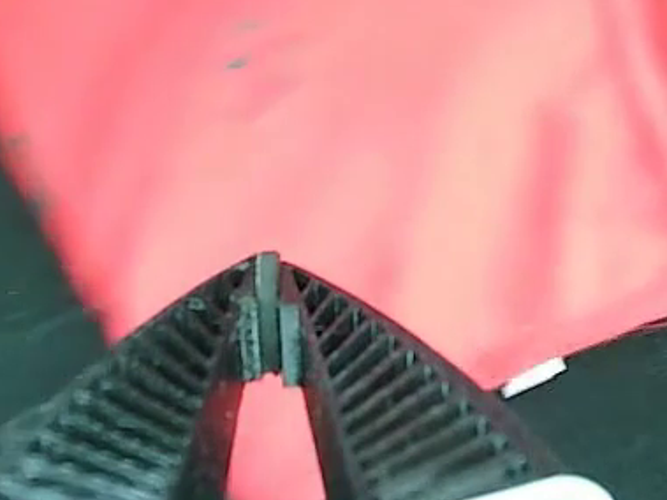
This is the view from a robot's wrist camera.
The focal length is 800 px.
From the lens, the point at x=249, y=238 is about 0.224 m away.
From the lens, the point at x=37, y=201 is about 0.225 m away.
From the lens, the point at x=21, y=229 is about 0.228 m away.
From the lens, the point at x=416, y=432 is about 0.093 m away.
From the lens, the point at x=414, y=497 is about 0.086 m away.
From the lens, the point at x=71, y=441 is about 0.090 m away.
